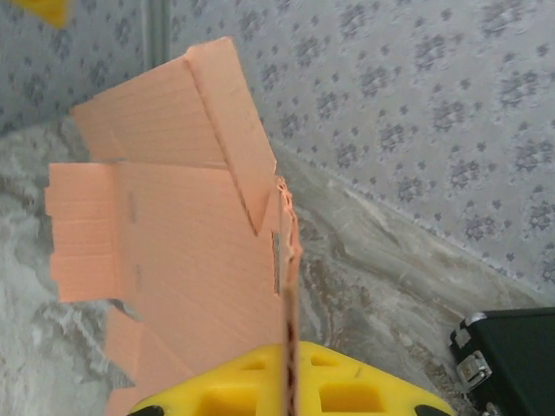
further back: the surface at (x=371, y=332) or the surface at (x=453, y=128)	The surface at (x=453, y=128).
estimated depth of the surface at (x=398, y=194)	0.625 m.
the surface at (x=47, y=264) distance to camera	0.434 m.
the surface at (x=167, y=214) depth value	0.190 m.
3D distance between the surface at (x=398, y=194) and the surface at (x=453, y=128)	0.136 m.
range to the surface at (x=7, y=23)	0.558 m.
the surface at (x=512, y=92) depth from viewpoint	0.472 m.
